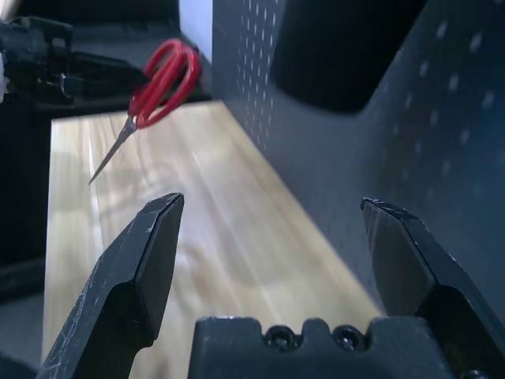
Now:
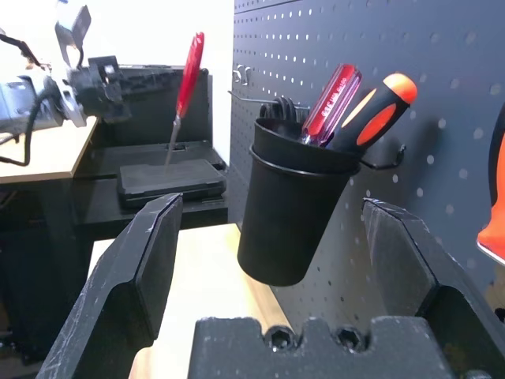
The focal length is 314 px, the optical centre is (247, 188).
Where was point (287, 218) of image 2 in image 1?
out of view
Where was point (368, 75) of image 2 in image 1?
out of view
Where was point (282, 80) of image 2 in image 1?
out of view
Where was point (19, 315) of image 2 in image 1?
out of view
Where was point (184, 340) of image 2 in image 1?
hidden
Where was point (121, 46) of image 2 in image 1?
out of view
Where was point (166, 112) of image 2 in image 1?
out of view
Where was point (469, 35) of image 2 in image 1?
out of view
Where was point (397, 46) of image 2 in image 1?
out of view
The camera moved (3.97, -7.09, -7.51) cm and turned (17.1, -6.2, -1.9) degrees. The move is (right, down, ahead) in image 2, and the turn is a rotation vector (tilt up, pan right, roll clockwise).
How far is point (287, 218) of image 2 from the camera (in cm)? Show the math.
Match in image 1: out of view, so can't triangulate
Depth by eye ≈ 22.3 cm
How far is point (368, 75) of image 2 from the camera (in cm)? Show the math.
Match in image 1: out of view, so can't triangulate
Depth by eye ≈ 26.0 cm
